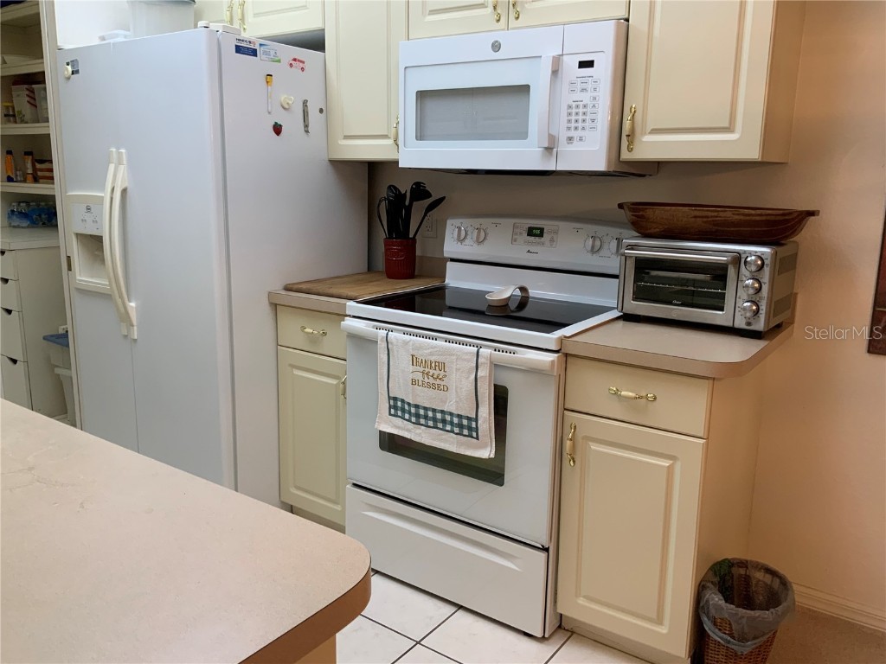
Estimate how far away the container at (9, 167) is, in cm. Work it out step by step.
Edges: (8, 149), (10, 182)
Physical size ≈ 20.4 cm
Size in the image = √((10 − 8)² + (182 − 149)²) = 33 px
Focal length ≈ 740 px
Depth = focal length × physical size ÷ size in the image = 740 × 20.4 ÷ 33 = 457.5 cm
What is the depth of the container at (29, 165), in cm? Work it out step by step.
Edges: (27, 150), (31, 183)
Physical size ≈ 19.7 cm
Size in the image = √((31 − 27)² + (183 − 150)²) = 33 px
Depth = focal length × physical size ÷ size in the image = 740 × 19.7 ÷ 33 = 441.8 cm
